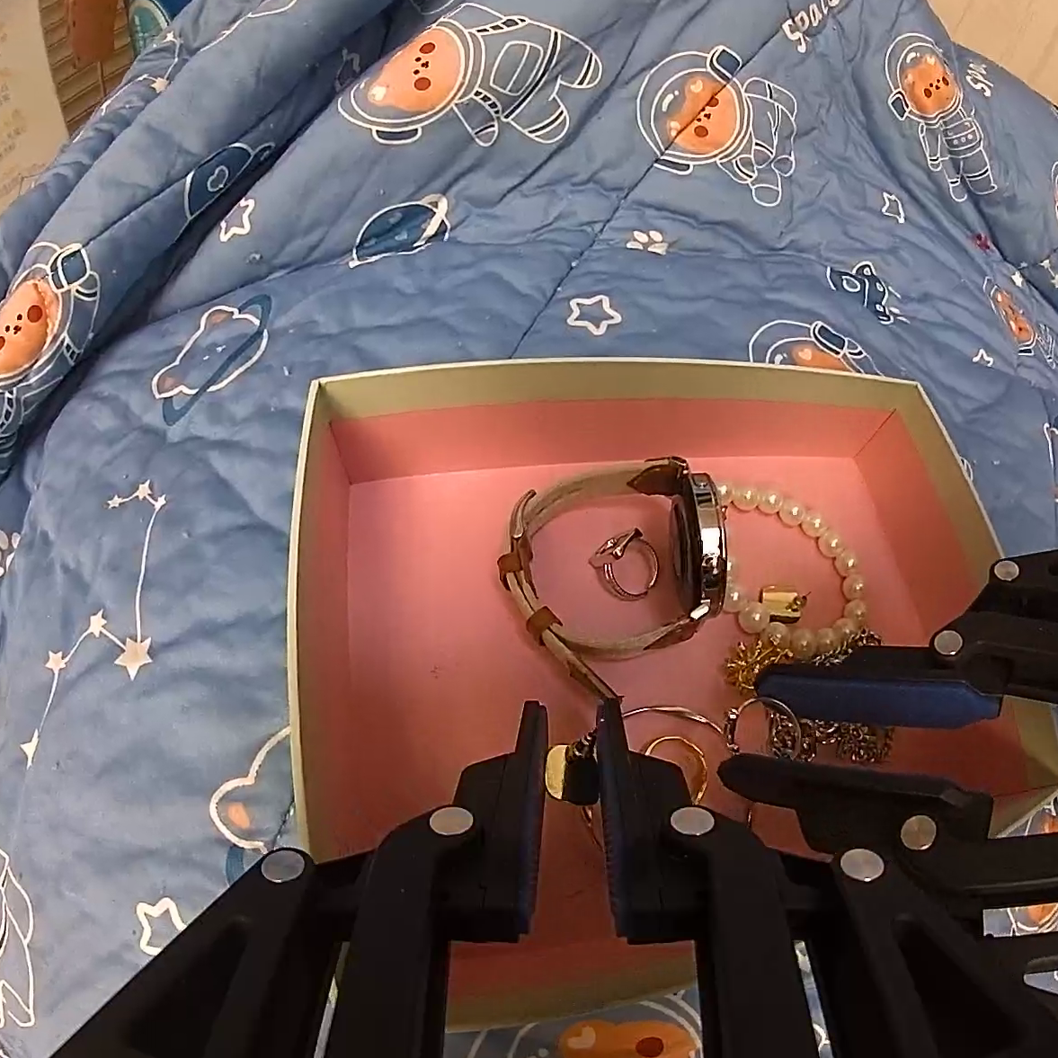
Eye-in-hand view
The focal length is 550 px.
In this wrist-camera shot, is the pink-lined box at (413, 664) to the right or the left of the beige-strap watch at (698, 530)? Left
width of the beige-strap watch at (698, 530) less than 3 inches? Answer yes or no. Yes
